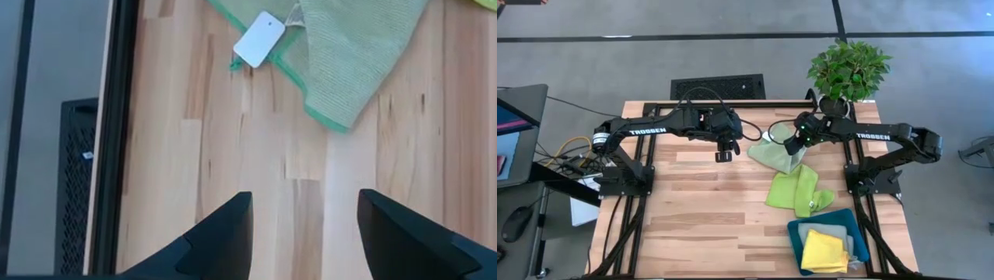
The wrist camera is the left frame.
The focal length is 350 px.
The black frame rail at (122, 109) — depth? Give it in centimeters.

approx. 38.8 cm

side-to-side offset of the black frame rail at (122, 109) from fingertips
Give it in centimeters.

17.6 cm to the left

